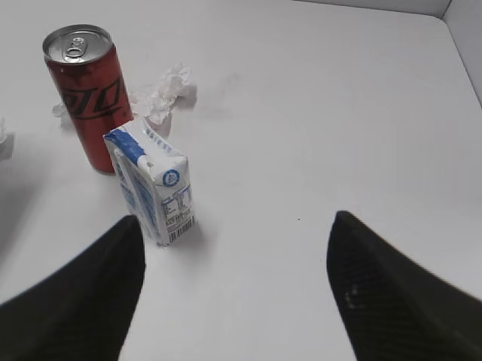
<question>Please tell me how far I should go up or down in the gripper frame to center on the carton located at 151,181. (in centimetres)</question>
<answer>down: 4.6</answer>
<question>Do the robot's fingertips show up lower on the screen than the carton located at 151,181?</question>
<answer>yes</answer>
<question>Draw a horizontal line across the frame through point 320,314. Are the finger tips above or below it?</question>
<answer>above</answer>
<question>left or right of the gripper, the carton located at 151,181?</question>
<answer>left</answer>
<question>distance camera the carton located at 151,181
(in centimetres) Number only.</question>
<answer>26.4</answer>
